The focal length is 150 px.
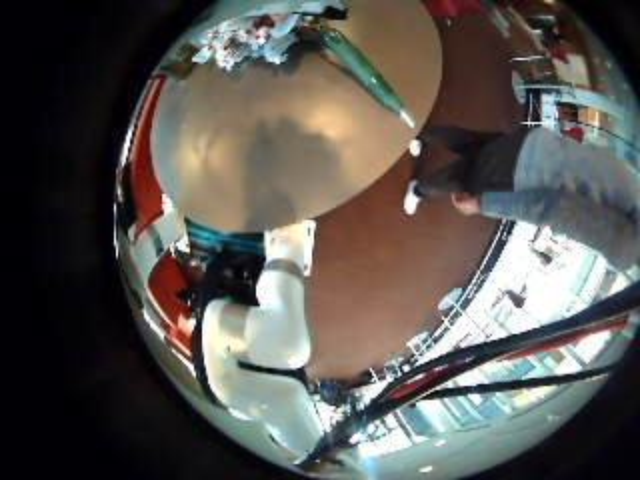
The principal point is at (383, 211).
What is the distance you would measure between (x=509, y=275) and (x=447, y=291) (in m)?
1.152

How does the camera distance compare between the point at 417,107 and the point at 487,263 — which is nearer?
the point at 417,107

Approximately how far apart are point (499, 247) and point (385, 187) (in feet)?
7.967

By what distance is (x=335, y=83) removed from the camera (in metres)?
0.227

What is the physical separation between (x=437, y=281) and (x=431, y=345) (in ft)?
7.684

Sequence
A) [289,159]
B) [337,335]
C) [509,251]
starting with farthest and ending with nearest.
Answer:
1. [509,251]
2. [337,335]
3. [289,159]

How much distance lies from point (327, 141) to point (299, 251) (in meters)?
0.263

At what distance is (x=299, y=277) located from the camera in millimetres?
258

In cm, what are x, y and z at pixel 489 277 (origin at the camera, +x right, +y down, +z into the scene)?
(192.2, 120.4, 226.0)

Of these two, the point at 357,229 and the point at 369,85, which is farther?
the point at 357,229

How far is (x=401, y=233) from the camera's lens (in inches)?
56.38

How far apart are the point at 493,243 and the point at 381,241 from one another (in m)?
2.227

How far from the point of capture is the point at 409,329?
7.818ft

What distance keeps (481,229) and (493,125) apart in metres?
1.467

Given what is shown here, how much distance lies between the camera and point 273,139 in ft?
0.742

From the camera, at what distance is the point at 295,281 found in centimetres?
23.8

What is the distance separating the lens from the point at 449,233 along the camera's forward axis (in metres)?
1.722

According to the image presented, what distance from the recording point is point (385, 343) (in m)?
2.292

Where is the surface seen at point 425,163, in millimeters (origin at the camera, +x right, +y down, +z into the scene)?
(360, -429, 1265)

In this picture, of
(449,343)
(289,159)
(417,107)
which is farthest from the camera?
(449,343)

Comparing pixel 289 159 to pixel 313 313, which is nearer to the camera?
pixel 289 159

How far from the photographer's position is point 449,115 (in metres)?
1.166

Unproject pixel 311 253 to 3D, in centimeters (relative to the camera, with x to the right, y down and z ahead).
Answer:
(-21.5, 12.2, 40.4)
